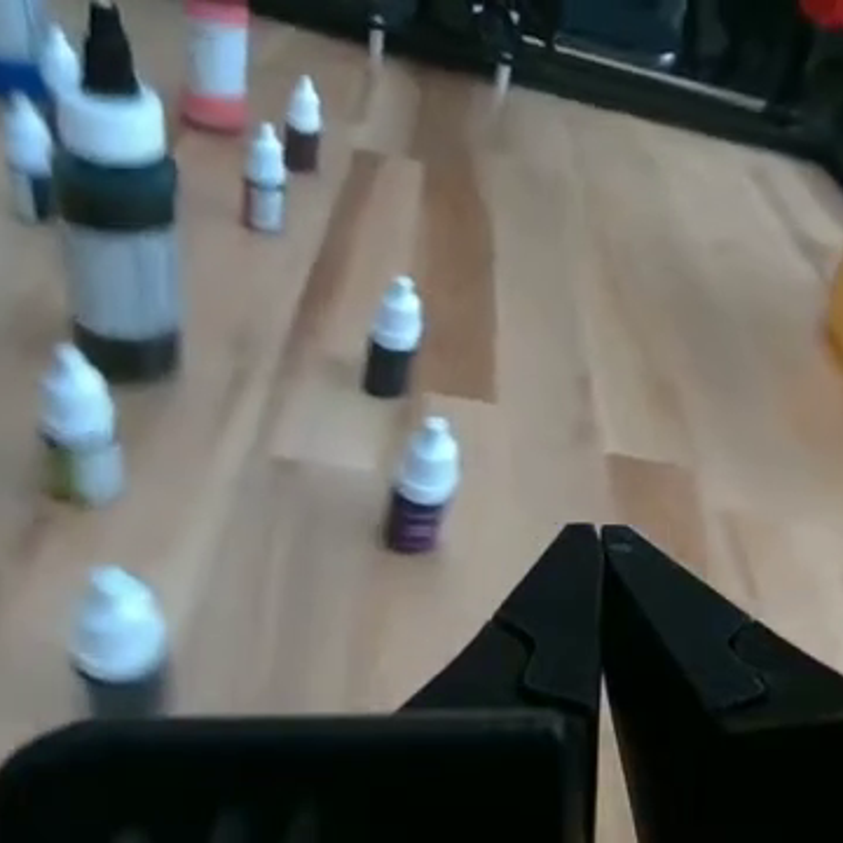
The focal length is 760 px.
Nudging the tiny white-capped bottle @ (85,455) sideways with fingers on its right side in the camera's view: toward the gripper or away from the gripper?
away from the gripper
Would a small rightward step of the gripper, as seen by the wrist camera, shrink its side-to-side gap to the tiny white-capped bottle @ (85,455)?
no
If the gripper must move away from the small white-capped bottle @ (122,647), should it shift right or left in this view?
right
